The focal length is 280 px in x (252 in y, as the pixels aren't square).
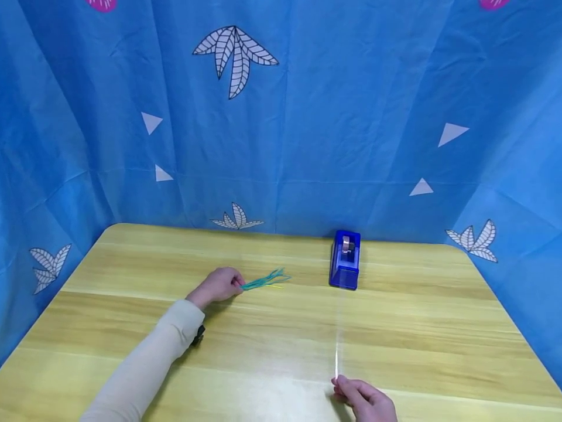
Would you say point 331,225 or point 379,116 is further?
point 331,225

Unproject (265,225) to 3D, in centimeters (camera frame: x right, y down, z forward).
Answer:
(-4.3, 4.4, 77.9)

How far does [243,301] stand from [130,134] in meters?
0.495

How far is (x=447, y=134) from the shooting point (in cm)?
61.9

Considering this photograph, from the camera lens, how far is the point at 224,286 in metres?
0.565

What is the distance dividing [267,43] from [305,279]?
0.548 metres

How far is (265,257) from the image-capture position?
2.460 ft

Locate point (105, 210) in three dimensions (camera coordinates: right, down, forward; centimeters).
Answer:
(-50.5, -0.1, 76.5)

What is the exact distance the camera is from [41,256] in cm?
58.3

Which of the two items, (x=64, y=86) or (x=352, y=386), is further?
(x=64, y=86)

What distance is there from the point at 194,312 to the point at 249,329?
0.481 feet

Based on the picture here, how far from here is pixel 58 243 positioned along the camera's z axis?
0.623m

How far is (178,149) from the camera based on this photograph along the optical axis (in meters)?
0.622

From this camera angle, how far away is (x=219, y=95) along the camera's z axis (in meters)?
0.539

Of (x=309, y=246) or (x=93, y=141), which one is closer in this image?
(x=93, y=141)

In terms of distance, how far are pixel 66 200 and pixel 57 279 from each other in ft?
0.703

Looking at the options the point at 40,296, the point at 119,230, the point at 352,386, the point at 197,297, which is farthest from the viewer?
the point at 119,230

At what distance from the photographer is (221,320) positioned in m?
0.588

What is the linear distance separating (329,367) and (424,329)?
0.224 meters

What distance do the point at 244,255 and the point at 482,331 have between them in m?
0.529

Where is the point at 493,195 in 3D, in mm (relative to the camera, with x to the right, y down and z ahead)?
(465, -39, 697)

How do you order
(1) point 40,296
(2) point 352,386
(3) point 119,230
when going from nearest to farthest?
(2) point 352,386
(1) point 40,296
(3) point 119,230

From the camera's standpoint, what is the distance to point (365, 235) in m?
0.813
